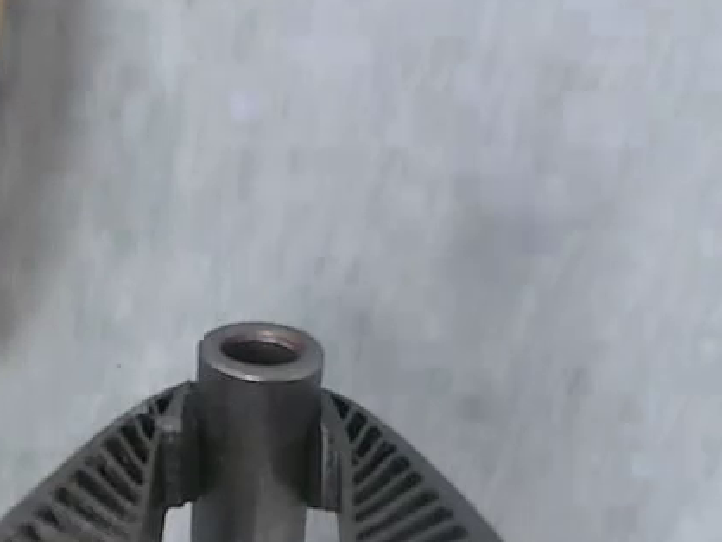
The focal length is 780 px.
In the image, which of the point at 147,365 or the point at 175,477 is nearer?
the point at 175,477

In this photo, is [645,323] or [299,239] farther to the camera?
[645,323]

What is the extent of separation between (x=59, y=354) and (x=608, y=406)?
14.1 cm

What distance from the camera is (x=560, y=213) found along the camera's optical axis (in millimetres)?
230

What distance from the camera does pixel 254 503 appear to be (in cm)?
11.2

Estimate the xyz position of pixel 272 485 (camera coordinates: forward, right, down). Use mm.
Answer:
(112, -13, 31)

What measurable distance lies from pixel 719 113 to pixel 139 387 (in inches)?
7.96

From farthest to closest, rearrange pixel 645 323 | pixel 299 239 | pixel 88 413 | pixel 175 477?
1. pixel 645 323
2. pixel 299 239
3. pixel 88 413
4. pixel 175 477

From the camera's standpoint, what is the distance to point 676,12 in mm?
271

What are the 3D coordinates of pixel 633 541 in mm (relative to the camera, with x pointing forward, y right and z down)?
(199, 68, 68)

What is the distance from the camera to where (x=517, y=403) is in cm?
20.4

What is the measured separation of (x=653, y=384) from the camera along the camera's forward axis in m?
0.218

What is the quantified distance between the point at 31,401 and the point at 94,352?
1.7 cm

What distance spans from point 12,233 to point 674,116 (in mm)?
200

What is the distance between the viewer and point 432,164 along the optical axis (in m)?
0.223

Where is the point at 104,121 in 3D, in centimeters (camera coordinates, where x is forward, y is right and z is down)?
(19.6, -6.6, -3.8)

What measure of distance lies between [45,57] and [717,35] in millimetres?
216

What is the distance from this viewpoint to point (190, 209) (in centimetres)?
19.5

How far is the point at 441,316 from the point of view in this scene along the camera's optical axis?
207mm

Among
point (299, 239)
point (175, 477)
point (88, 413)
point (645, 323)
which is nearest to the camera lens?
point (175, 477)

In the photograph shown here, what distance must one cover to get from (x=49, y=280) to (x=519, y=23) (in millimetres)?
163

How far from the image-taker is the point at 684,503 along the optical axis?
0.208 meters
